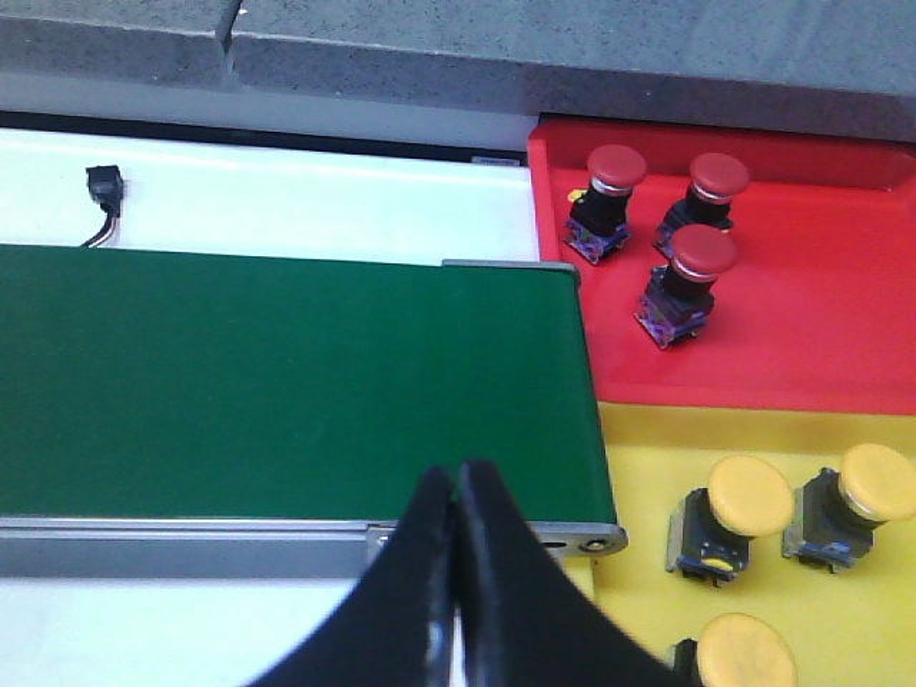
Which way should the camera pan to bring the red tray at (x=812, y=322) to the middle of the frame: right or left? right
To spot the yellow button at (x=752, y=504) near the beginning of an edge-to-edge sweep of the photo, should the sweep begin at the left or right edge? right
